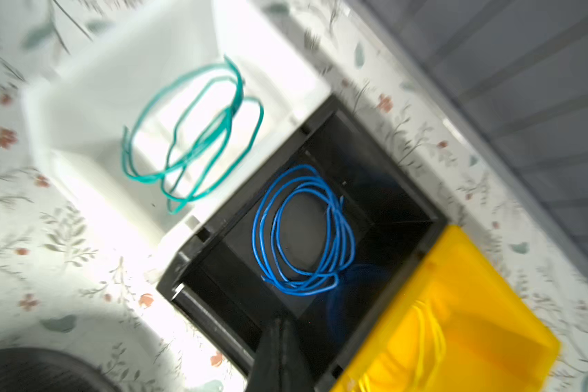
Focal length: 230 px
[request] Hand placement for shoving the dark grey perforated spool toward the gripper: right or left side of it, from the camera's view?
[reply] Left
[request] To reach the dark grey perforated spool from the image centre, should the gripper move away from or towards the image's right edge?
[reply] Away from
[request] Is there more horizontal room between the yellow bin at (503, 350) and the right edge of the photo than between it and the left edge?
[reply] No
